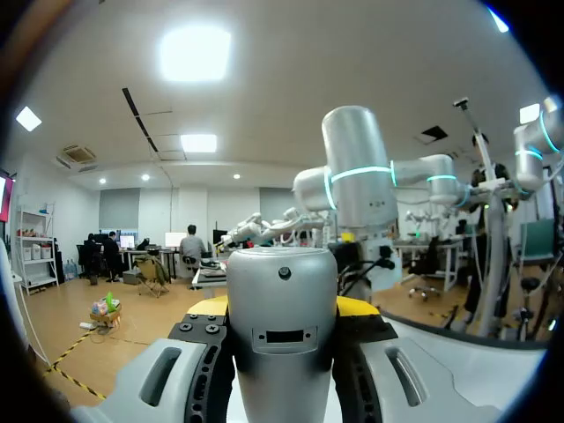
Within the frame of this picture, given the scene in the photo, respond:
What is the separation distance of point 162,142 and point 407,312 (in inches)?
172.32

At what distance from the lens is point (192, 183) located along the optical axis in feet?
14.648

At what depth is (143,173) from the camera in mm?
3262

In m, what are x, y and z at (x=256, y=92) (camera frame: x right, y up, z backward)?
(-0.351, 1.447, -1.771)

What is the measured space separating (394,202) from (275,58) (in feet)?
5.991

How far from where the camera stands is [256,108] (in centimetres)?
209.5

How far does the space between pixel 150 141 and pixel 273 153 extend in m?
2.347

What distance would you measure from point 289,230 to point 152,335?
1.886m

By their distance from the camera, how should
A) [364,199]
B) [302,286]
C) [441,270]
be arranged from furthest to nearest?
[441,270] → [364,199] → [302,286]

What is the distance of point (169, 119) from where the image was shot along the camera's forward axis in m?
1.915

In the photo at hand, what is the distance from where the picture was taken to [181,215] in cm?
428.8

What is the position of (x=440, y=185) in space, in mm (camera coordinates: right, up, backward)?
(541, 115, -486)

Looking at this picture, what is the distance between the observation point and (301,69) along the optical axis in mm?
1436

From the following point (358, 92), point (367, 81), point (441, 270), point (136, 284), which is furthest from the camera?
point (136, 284)

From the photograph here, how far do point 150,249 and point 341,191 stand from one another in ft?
15.322

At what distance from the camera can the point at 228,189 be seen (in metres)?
4.815

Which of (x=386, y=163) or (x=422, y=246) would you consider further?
(x=422, y=246)

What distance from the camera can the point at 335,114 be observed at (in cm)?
24.7

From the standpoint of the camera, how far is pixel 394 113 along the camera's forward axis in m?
2.011

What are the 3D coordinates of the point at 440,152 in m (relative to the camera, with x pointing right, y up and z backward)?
(3.435, 1.478, -2.923)

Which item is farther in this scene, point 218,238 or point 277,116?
point 218,238

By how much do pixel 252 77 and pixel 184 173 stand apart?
2.982m

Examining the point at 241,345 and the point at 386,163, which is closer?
the point at 241,345
